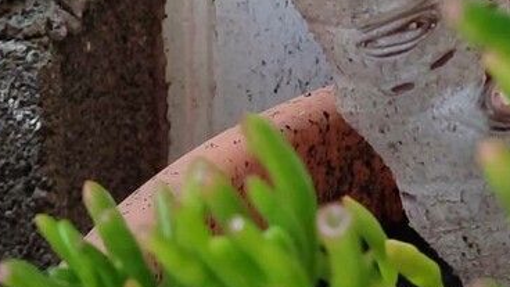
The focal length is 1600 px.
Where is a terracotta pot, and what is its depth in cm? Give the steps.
Pixel: (311, 143)
Edges: (119, 207), (374, 151)
Size in the image = √((374 - 119)² + (207 - 151)²) = 261 px
Actual size ≈ 14.4 cm
Depth = focal length × actual size / size in the image = 1600 × 14.4 / 261 = 88.3 cm
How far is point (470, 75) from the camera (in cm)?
68.8
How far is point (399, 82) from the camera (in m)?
0.688
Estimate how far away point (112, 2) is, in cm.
110.7
